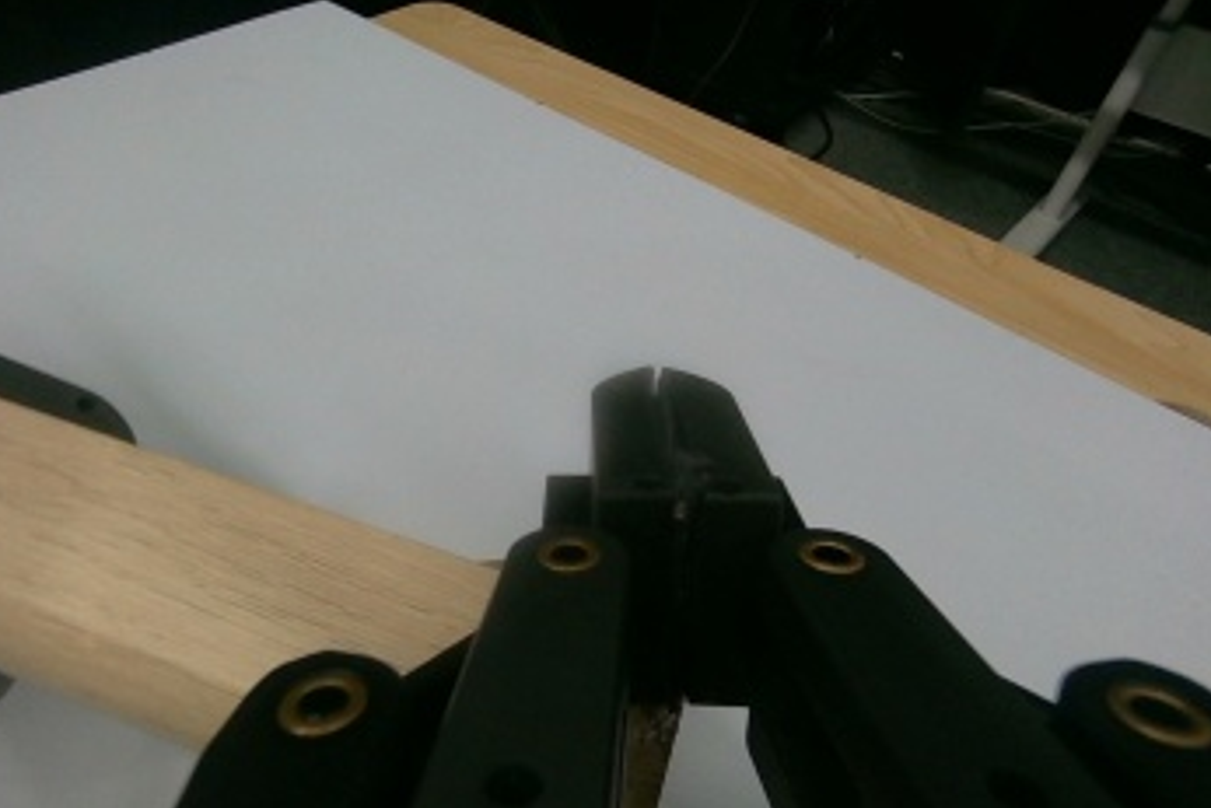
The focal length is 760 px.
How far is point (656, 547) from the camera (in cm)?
7.8
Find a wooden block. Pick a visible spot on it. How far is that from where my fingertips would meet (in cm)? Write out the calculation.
Where the fingertips would meet: pixel (640, 446), depth ≈ 11.2 cm
Wooden block: pixel (57, 550), depth ≈ 9.6 cm
Ahead = object depth - fingertip depth = 9.6 - 11.2 = -1.6 cm
Right of the fingertips ≈ -7.5 cm
Down from the fingertips ≈ 1.3 cm
Distance = sqrt(ahead^2 + right^2 + down^2) = sqrt((-1.6)^2 + (-7.5)^2 + 1.3^2) = 7.8 cm
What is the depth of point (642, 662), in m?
0.081
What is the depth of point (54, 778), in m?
0.185
